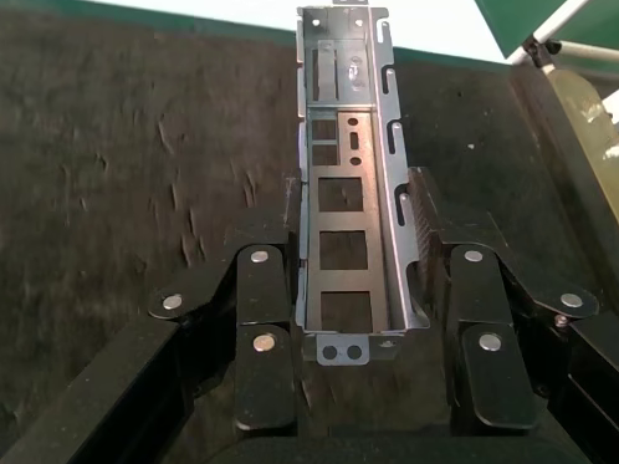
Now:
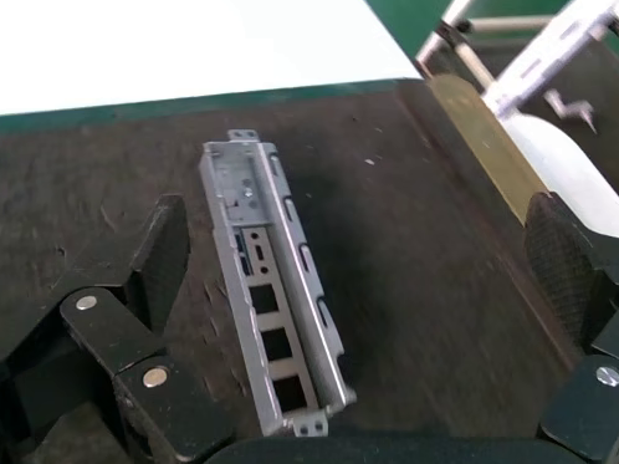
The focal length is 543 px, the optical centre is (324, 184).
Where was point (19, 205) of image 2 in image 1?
[65, 98]
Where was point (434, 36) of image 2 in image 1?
[520, 51]
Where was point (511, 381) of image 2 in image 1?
hidden
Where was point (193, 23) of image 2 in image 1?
out of view
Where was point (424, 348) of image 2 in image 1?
hidden
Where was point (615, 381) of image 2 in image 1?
on the gripper
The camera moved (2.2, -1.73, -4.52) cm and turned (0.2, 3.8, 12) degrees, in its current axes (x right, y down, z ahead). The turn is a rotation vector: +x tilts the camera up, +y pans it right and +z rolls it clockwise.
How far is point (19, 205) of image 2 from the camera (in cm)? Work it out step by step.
In image 1: (65, 98)
Lens distortion: small
Without the rotation = (65, 98) rotated by (-0.2, -3.8, -12) degrees = (7, 158)
Parallax in y = 158 - 205 = -47 px
Pixels from centre = 158 - 184 = -26 px
Depth = (focal length × move down - pixels from centre × move ahead) / parallax = (543 × (-1.73) - (-26) × (-4.52)) / (-47) = (-939.39 - 117.52) / (-47) = -1056.91 / (-47) = 22.5 cm
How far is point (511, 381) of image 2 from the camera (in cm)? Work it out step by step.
In image 1: hidden, so can't triangulate
Depth ≈ 27.1 cm
